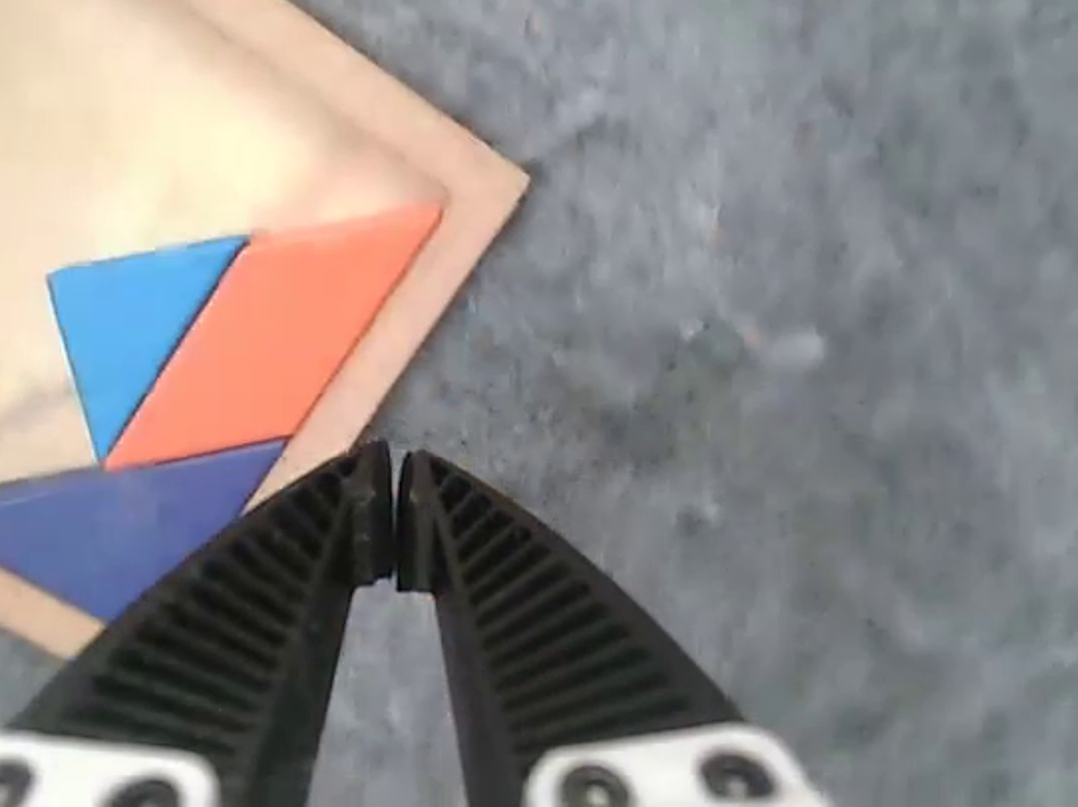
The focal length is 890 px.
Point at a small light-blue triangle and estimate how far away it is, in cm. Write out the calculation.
Position in the image: (126, 309)
Endpoints: (54, 272), (174, 350)
Apparent size = √((174 - 54)² + (350 - 272)²) = 143 px
Real size ≈ 2.4 cm
Depth = focal length · real size / apparent size = 890 · 2.4 / 143 = 14.9 cm
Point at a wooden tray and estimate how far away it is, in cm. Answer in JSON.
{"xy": [50, 82], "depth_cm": 15.5}
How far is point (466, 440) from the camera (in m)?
0.177
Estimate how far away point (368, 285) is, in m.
0.160
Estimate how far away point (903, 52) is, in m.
0.174
